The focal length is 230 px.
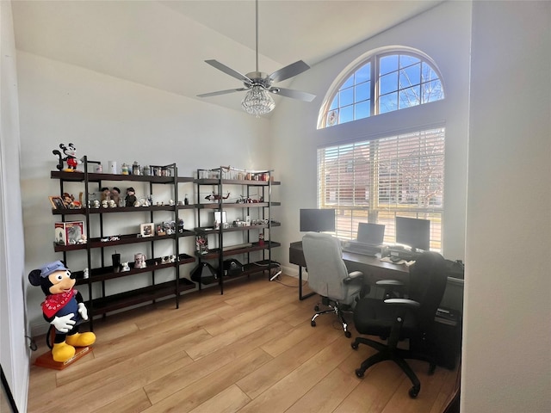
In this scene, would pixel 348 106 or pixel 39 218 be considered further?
pixel 348 106

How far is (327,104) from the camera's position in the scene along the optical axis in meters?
3.61

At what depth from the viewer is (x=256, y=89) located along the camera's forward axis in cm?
196

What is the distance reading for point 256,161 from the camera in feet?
14.1

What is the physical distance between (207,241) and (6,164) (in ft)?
7.61

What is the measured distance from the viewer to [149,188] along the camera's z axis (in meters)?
3.10

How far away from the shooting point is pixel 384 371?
6.31 ft

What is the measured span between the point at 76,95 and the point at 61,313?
2.32 meters

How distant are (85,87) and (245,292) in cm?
332

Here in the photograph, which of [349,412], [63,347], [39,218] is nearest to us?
[349,412]

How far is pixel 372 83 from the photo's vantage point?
3.10m

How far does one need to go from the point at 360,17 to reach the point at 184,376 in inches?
158

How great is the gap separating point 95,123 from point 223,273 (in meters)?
2.53

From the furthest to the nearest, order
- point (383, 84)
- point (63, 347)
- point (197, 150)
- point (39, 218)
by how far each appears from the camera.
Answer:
point (197, 150) → point (383, 84) → point (39, 218) → point (63, 347)

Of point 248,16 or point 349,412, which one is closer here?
point 349,412

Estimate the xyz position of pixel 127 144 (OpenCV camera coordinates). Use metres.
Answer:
(-1.90, -0.81, 2.92)

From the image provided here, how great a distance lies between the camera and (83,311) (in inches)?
87.4

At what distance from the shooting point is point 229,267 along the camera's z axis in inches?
140

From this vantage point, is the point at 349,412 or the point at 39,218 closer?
the point at 349,412

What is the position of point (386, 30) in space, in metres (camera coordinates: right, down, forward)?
(1.38, -2.19, 2.82)

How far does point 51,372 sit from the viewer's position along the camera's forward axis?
1.90m

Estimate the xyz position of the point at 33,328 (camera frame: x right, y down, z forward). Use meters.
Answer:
(-2.55, 1.28, 2.38)

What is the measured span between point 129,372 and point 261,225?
96.3 inches
